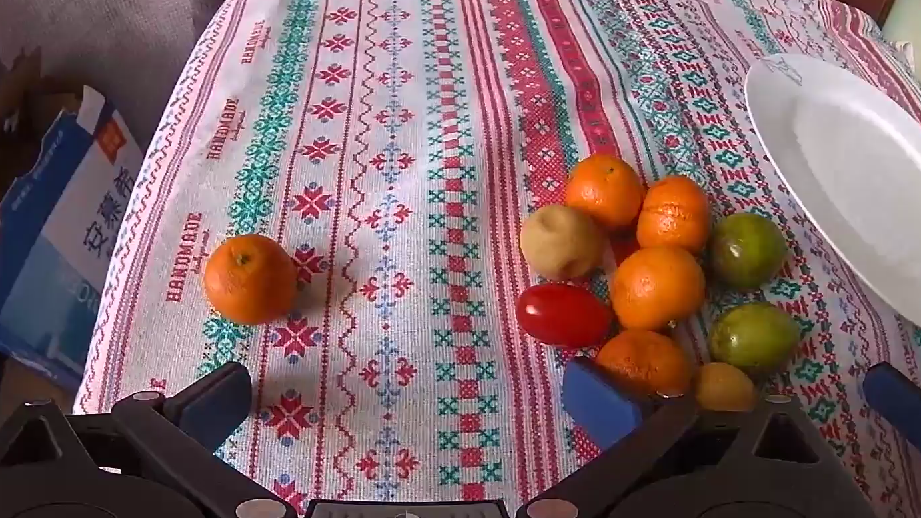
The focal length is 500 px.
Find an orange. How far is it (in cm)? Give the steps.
Pixel: (249, 278)
Edge pixels: (249, 234), (249, 324)
Size in pixels = 324 - 234 = 90 px
Physical size: about 3.0 cm
Distance = focal length * physical size / size in pixels = 500 * 3.0 / 90 = 16.7 cm
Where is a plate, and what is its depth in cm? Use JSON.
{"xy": [827, 163], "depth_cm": 19.1}
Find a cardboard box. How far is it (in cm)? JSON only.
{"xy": [12, 241], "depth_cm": 28.7}
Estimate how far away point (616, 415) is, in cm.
10.1
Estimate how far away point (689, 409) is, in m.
0.09
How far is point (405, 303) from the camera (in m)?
0.17
